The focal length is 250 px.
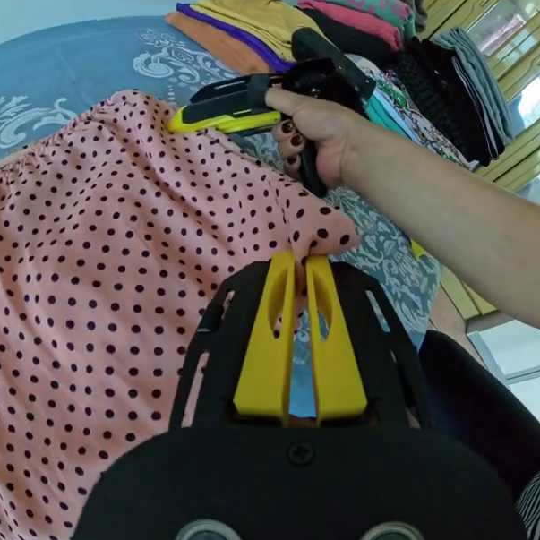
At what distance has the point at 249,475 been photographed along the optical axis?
4.4 cm

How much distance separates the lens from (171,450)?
0.162 feet

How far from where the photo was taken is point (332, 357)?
7.4 cm

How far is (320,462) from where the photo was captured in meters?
0.045

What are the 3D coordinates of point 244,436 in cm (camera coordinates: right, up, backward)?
(-0.7, -3.9, -5.2)

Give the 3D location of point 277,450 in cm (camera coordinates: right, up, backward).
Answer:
(0.1, -4.1, -4.9)

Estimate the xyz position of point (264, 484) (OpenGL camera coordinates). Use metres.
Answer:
(-0.003, -0.046, -0.043)

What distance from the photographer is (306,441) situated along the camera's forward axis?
0.163 ft

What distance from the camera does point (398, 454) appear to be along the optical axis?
1.70 inches

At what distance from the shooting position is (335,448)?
47 millimetres

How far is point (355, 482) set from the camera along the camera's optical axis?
40 mm

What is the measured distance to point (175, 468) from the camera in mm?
46
